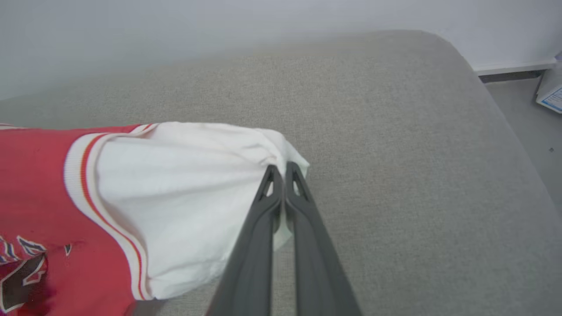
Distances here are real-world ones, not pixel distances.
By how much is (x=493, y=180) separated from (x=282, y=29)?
465 millimetres

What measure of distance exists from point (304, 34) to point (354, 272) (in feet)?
1.61

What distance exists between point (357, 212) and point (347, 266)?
2.00 inches

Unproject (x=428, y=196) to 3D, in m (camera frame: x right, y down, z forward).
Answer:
(0.151, 0.042, 0.214)

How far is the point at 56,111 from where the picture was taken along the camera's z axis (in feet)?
1.15

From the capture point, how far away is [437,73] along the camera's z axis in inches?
11.35

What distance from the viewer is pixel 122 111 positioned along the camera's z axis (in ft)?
1.04

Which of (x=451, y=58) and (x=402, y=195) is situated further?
(x=451, y=58)

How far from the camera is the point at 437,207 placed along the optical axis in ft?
0.68

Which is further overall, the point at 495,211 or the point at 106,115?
the point at 106,115

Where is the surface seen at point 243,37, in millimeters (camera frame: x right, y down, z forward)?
(-84, -272, 490)

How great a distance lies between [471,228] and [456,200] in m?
0.03

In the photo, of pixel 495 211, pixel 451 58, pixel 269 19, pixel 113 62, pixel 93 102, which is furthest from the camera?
pixel 113 62

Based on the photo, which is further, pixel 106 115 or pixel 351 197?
pixel 106 115

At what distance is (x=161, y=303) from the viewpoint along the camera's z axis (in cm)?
19.9

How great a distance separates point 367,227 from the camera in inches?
8.16

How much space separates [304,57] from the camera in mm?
328

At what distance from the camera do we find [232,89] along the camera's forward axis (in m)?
0.31

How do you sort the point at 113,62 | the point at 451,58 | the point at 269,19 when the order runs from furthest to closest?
the point at 113,62 > the point at 269,19 > the point at 451,58

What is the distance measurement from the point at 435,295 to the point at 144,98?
0.43 metres

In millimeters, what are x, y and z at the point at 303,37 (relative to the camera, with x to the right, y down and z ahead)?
(54, -276, 499)

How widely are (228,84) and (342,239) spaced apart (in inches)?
10.05

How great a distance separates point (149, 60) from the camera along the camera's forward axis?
1.714 feet
